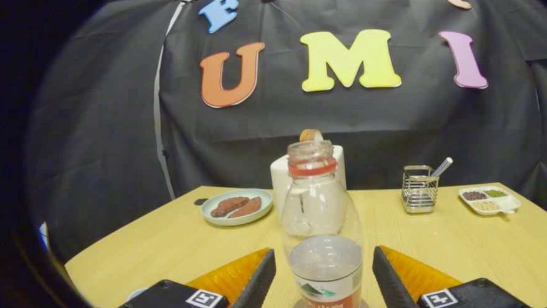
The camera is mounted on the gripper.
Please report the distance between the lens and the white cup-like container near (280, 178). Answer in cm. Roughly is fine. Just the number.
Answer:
36
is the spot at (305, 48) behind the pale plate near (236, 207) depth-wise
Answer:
Yes.
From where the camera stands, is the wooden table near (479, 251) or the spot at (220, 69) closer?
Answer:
wooden table near (479, 251)
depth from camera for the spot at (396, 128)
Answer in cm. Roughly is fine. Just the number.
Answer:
56
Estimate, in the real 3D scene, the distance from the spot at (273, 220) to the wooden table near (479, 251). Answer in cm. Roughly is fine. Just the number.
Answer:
44
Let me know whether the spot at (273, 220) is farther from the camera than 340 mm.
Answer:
Yes.
